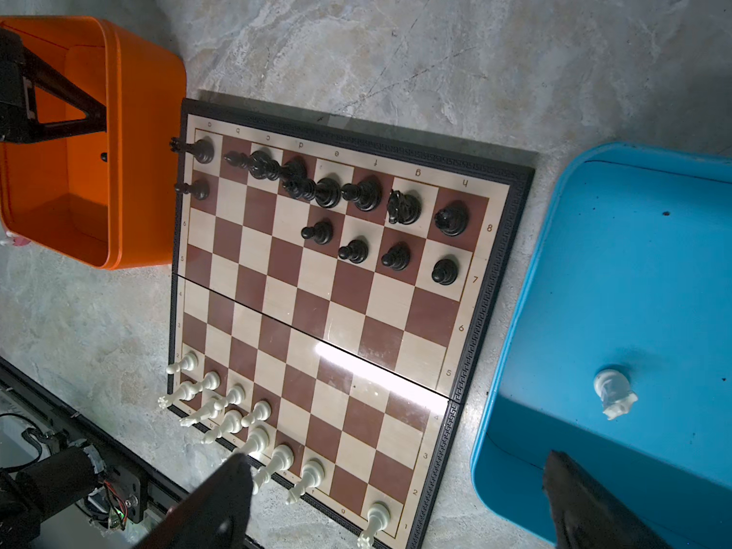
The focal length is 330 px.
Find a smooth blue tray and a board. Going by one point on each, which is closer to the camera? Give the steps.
Smooth blue tray: at (675, 235), depth ≈ 17.5 cm
Board: at (343, 340), depth ≈ 24.8 cm
Compare the depths: 17.5 < 24.8
Closer to the camera: smooth blue tray
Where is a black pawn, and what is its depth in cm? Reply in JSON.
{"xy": [446, 268], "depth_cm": 20.3}
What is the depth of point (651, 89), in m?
0.173
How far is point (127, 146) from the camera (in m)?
0.262
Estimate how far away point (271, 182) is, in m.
0.253
